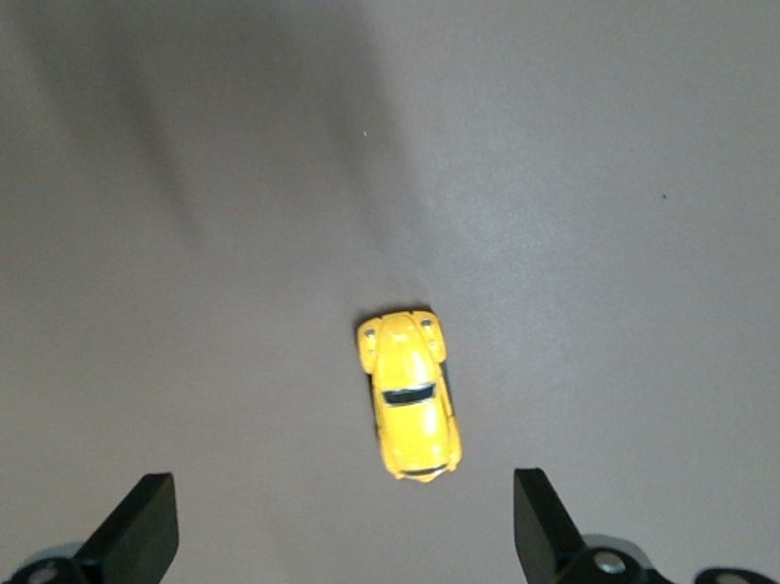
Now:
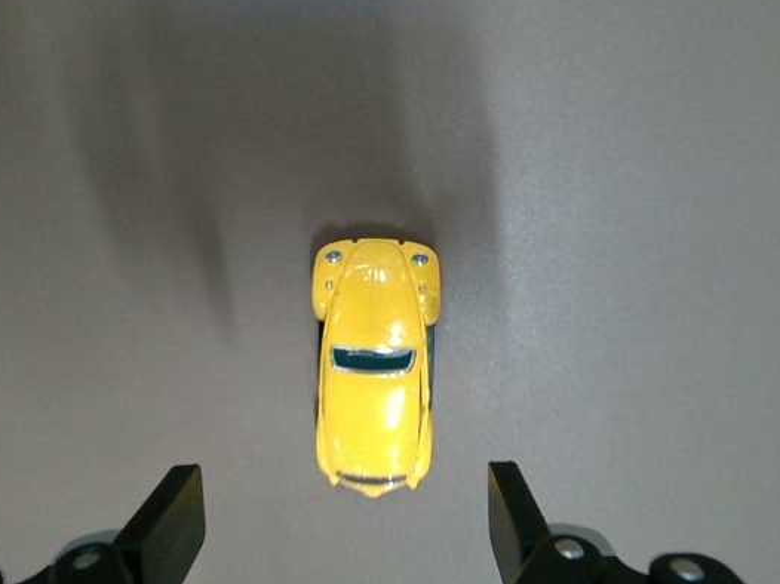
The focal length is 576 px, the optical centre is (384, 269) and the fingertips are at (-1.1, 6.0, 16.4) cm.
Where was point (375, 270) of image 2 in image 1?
[398, 335]
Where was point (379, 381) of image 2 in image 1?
[416, 407]
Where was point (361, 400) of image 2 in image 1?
[407, 422]
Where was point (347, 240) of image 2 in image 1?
[375, 318]
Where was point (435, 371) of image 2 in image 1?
[451, 390]
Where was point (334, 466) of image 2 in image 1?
[397, 467]
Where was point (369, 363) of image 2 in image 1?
[408, 397]
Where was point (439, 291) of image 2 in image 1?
[443, 340]
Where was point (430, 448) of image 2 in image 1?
[459, 442]
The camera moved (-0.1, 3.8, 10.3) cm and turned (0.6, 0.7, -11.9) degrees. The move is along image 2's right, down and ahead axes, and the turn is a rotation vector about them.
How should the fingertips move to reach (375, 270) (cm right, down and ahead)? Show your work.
Match in image 1: (398, 335)
Lens distortion: small
Corrected for the turn = (398, 335) rotated by (-0.6, -0.7, 11.9) degrees = (376, 342)
Parallax in y = 342 - 270 = 72 px
Pixels from centre = 342 - 269 = 73 px
Depth = (focal length × move down - pixels from centre × move ahead) / parallax = (576 × 3.8 - 73 × 10.3) / 72 = (2188.8 - 751.9) / 72 = 1436.9 / 72 = 20.0 cm
Right of the camera = (x - centre x) × depth / focal length = (375 - 384) × 20.0 / 576 = -0.3 cm
Down from the camera = (y - centre y) × depth / focal length = (270 - 269) × 20.0 / 576 = 0.0 cm
From the fingertips = (right, down, depth) - fingertips = (-0.3, 0.0, 20.0) - (-1.1, 6.0, 16.4) = (0.8, -6.0, 3.6) cm
Between the fingers? no
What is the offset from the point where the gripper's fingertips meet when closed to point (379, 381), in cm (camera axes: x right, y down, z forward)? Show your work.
Match in image 1: (416, 407)
Lens distortion: small
Corrected for the turn = (416, 407) rotated by (-0.6, -0.7, 11.9) degrees = (379, 416)
Parallax in y = 416 - 381 = 35 px
Pixels from centre = 416 - 269 = 147 px
Depth = (focal length × move down - pixels from centre × move ahead) / parallax = (576 × 3.8 - 147 × 10.3) / 35 = (2188.8 - 1514.1) / 35 = 674.7 / 35 = 19.3 cm
Right of the camera = (x - centre x) × depth / focal length = (379 - 384) × 19.3 / 576 = -0.2 cm
Down from the camera = (y - centre y) × depth / focal length = (381 - 269) × 19.3 / 576 = 3.8 cm
From the fingertips = (right, down, depth) - fingertips = (-0.2, 3.8, 19.3) - (-1.1, 6.0, 16.4) = (0.9, -2.2, 2.9) cm
Between the fingers? no
